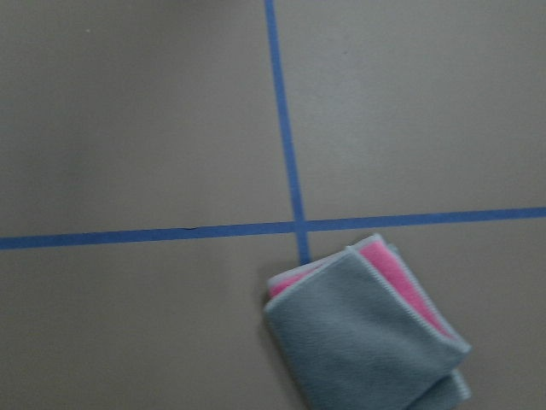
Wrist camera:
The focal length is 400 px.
What distance is pixel column 214, row 208 from the camera at?
A: 13.8 inches
B: 2.8 inches
C: 1.3 inches
D: 6.3 inches
A: 13.8 inches

Please tell me the depth of pixel column 253, row 166 as seen from the camera.
A: 8.2 inches
B: 14.4 inches
B: 14.4 inches

Camera-to-pixel column 357, row 323 range?
A: 12.4 inches
B: 19.3 inches
A: 12.4 inches

